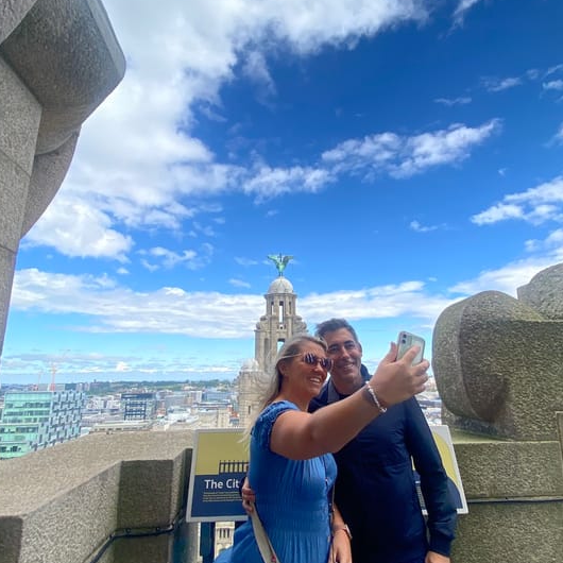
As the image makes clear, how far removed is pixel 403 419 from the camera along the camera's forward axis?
5.85 ft

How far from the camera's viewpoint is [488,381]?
2.25 meters

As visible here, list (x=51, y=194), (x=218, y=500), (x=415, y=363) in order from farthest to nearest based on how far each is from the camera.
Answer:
(x=51, y=194)
(x=218, y=500)
(x=415, y=363)

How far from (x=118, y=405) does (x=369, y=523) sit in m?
50.6

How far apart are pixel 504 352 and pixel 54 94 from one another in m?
2.90

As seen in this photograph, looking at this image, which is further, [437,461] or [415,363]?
[437,461]

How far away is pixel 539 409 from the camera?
2209mm

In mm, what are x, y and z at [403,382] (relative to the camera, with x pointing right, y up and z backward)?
(358, -298, -1120)

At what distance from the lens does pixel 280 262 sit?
5247 centimetres

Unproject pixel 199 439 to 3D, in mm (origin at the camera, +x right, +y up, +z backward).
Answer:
(-464, -902, -2211)

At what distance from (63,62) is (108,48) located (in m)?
0.32

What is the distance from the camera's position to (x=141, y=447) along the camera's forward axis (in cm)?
242

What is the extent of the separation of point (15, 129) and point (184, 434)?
2.10 m

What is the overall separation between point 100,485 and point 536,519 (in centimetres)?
233

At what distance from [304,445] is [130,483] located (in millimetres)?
1350

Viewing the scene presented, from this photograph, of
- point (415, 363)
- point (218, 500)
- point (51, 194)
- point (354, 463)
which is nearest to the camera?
point (415, 363)

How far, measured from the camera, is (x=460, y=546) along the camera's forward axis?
2090 mm

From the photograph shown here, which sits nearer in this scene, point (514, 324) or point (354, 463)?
point (354, 463)

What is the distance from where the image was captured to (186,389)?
62475 millimetres

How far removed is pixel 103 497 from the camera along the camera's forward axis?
185cm

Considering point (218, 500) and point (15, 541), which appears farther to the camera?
point (218, 500)

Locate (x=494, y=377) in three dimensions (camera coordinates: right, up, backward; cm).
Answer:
(126, -57, -224)

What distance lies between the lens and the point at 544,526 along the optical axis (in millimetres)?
2111
